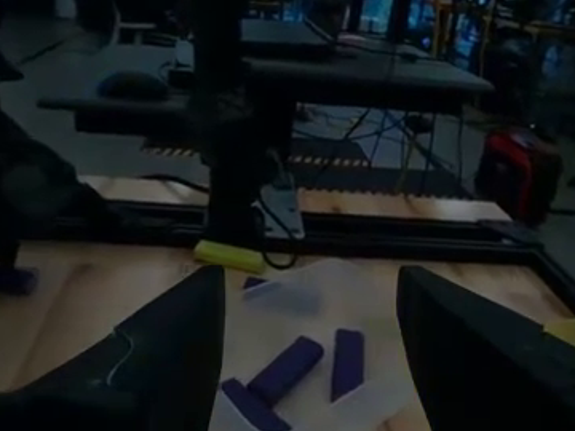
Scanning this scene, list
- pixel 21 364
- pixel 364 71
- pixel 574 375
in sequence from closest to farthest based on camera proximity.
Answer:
1. pixel 574 375
2. pixel 21 364
3. pixel 364 71

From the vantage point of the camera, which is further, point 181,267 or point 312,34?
point 312,34

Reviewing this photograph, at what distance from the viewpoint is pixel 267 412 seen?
384 mm

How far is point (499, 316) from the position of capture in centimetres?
8.2

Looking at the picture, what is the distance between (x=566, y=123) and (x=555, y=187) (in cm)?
169.3

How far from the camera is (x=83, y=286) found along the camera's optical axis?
50.0cm

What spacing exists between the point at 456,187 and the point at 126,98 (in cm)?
245.8

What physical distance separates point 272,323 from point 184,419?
41.6 cm

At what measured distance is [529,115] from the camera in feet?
13.869

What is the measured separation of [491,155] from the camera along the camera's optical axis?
2.890 metres

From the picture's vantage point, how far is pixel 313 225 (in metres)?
0.644

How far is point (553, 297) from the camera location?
580 millimetres

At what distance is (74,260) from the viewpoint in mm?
536

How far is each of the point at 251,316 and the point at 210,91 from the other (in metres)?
0.224

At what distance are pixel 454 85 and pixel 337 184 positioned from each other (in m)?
1.917

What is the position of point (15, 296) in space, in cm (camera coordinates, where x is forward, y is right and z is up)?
(47.4, -25.5, -7.5)

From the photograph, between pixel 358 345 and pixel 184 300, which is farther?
pixel 358 345

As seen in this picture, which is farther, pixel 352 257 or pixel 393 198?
pixel 393 198

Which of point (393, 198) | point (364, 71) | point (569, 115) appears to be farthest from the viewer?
point (569, 115)

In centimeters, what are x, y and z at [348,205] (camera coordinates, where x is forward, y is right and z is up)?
(72.8, 8.4, 1.5)

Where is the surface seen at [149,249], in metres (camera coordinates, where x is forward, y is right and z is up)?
(0.573, -0.155, -0.038)

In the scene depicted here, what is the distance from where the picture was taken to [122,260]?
0.547 m

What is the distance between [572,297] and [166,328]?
0.581 metres
